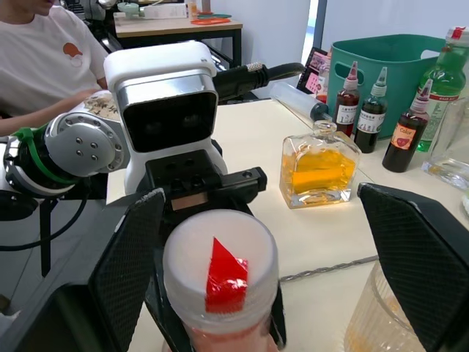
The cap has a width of 1.4 in.
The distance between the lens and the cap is 3.4 in.
